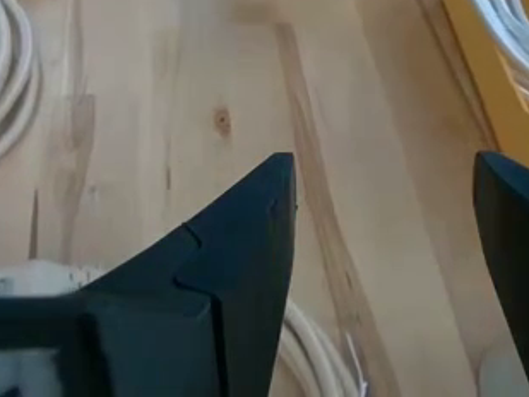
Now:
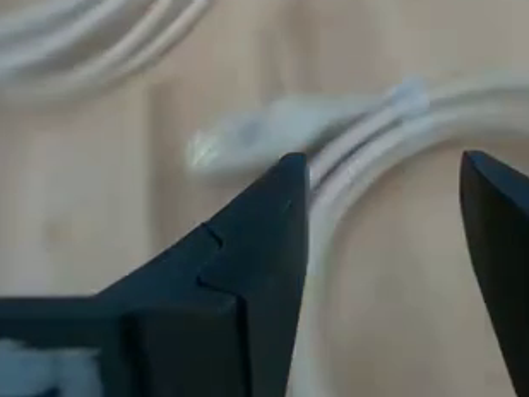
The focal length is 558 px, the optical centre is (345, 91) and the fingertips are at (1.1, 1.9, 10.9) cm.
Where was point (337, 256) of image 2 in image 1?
out of view
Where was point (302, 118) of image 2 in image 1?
[52, 280]
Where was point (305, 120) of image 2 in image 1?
[54, 282]
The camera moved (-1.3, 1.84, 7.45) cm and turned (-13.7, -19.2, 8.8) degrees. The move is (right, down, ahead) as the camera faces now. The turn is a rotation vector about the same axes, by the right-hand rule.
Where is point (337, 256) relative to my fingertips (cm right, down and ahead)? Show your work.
Same point in image 1: out of view, so can't triangulate
Depth by eye: about 16.5 cm
Right of the camera = (x - centre x) * depth / focal length = (337 - 345) * 16.5 / 558 = -0.2 cm
Down from the camera = (y - centre y) * depth / focal length = (256 - 91) * 16.5 / 558 = 4.9 cm
From the fingertips = (right, down, depth) - fingertips = (-0.2, 4.9, 16.5) - (1.1, 1.9, 10.9) = (-1.3, 3.0, 5.6) cm
Between the fingers? no
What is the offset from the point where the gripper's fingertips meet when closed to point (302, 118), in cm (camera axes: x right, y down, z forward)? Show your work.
Same point in image 1: (52, 280)
Lens distortion: small, but the point shifts too little to triangulate reliably
Depth by eye: about 17.8 cm
Right of the camera = (x - centre x) * depth / focal length = (302 - 345) * 17.8 / 558 = -1.4 cm
Down from the camera = (y - centre y) * depth / focal length = (118 - 91) * 17.8 / 558 = 0.9 cm
From the fingertips = (right, down, depth) - fingertips = (-1.4, 0.9, 17.8) - (1.1, 1.9, 10.9) = (-2.5, -1.0, 6.9) cm
Between the fingers? no
